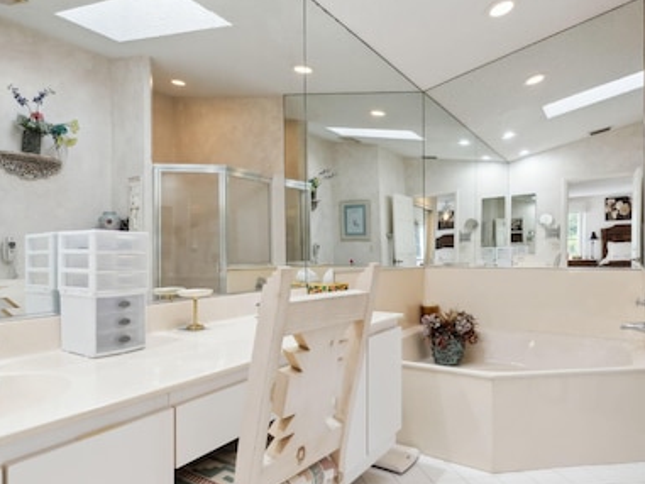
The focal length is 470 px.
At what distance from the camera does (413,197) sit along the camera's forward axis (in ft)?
11.9

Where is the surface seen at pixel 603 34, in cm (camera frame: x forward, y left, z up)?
(297, -170, 127)

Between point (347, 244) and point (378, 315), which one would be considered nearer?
point (378, 315)

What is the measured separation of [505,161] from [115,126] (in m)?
2.73

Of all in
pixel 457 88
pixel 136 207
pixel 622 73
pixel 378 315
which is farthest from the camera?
pixel 457 88

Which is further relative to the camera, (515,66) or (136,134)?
(515,66)

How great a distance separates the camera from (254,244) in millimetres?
2177

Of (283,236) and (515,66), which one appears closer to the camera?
(283,236)

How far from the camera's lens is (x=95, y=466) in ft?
2.88

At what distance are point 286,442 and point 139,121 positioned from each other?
47.8 inches

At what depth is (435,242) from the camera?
3.59 metres

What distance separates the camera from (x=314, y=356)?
1.05 meters

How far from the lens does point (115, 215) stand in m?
1.55

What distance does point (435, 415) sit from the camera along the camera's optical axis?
2.49m

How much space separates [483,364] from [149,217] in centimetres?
264

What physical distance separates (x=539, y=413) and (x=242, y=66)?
2202mm

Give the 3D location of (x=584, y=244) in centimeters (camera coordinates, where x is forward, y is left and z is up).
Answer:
(307, -164, -1)

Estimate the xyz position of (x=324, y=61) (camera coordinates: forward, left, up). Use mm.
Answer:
(2689, 1, 1034)

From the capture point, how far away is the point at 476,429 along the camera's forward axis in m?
2.38

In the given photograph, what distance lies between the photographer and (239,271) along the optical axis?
82.5 inches

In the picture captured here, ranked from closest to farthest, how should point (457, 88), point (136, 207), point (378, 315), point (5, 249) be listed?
point (5, 249)
point (136, 207)
point (378, 315)
point (457, 88)

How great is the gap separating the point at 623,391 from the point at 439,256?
1.44 m

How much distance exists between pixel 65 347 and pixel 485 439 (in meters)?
1.97
